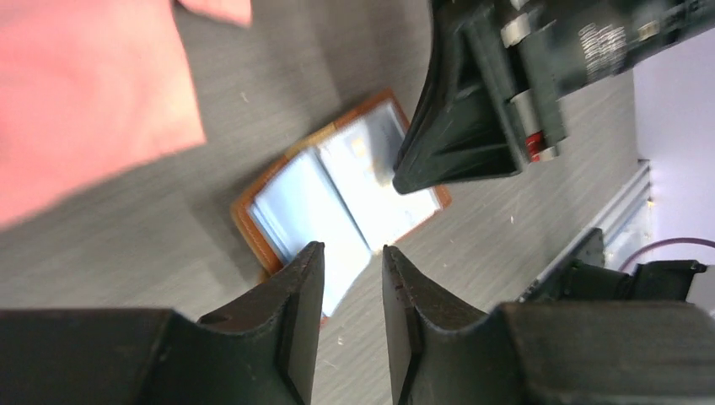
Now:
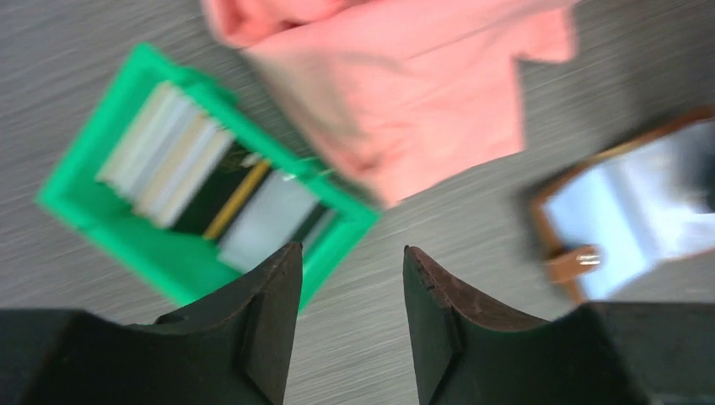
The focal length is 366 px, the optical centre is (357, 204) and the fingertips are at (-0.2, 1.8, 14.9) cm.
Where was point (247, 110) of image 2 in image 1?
out of view
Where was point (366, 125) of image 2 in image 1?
out of view
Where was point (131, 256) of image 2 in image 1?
out of view
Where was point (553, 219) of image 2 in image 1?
[263, 225]
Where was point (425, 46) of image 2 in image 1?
out of view
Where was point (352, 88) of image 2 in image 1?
out of view
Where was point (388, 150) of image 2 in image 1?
out of view
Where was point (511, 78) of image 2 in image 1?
[174, 30]
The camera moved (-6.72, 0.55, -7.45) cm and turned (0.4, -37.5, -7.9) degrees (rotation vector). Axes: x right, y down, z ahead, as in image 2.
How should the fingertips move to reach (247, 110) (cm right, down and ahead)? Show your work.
In image 1: out of view, so can't triangulate
Depth by eye ~ 28.8 cm
Right of the camera = (x - centre x) * depth / focal length = (247 - 357) * 28.8 / 366 = -8.7 cm
Down from the camera = (y - centre y) * depth / focal length = (110 - 204) * 28.8 / 366 = -7.4 cm
Offset = (right, down, depth) - fingertips = (-8.7, -7.4, 28.8) - (-0.2, 1.8, 14.9) = (-8.5, -9.2, 13.9) cm
If I closed now, would that point be between the fingertips? no
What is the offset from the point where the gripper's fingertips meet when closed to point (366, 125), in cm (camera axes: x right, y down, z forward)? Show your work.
In image 1: out of view, so can't triangulate
Depth by eye ~ 25.4 cm
Right of the camera = (x - centre x) * depth / focal length = (366 - 357) * 25.4 / 366 = 0.6 cm
Down from the camera = (y - centre y) * depth / focal length = (125 - 204) * 25.4 / 366 = -5.5 cm
Offset = (right, down, depth) - fingertips = (0.6, -5.5, 25.4) - (-0.2, 1.8, 14.9) = (0.8, -7.3, 10.5) cm
If I closed now, would that point be between the fingertips? no
